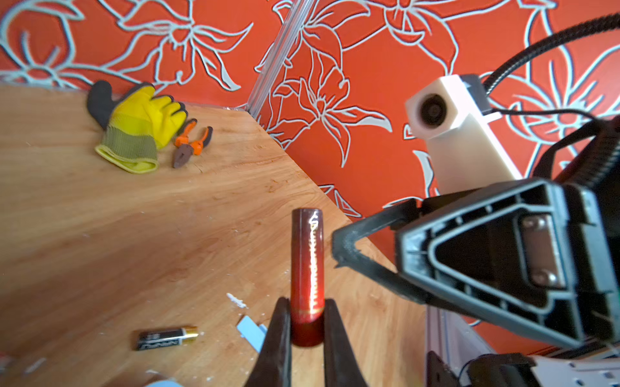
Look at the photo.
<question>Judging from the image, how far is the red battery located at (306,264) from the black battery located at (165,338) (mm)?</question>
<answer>209</answer>
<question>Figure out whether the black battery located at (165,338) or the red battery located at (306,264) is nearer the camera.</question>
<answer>red battery</answer>
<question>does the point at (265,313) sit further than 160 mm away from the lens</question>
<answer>yes</answer>
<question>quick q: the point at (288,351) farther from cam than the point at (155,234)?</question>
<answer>no</answer>
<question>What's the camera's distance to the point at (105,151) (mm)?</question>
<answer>295</answer>
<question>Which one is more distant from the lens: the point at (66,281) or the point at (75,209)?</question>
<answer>point at (75,209)</answer>
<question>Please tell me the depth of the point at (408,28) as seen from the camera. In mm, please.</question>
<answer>529</answer>
